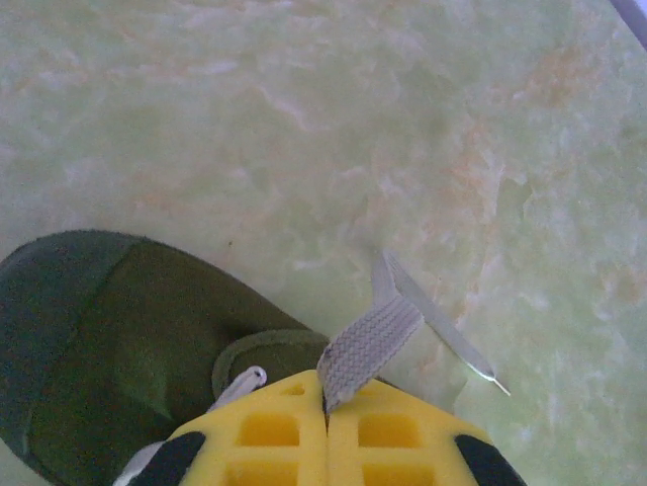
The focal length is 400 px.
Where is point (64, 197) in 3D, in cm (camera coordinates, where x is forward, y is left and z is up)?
(19.4, 12.8, 2.2)

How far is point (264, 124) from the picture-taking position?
0.241 meters

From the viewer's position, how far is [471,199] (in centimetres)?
28.4

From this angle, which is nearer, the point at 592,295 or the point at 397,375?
the point at 397,375

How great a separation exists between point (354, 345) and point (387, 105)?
0.237 metres

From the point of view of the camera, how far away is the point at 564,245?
1.001 feet

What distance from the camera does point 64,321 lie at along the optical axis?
0.489 feet

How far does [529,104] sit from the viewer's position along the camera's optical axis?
0.331 meters

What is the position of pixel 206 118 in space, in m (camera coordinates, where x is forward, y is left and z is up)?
(0.229, 0.068, 0.072)

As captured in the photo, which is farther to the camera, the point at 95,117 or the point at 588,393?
the point at 588,393

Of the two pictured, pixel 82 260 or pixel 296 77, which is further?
pixel 296 77

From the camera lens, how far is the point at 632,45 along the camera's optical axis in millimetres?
409

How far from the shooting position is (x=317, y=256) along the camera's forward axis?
0.233 meters

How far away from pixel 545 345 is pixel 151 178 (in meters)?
0.276

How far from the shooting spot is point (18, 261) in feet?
0.494

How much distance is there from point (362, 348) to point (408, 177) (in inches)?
8.32

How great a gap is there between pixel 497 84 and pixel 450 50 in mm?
49
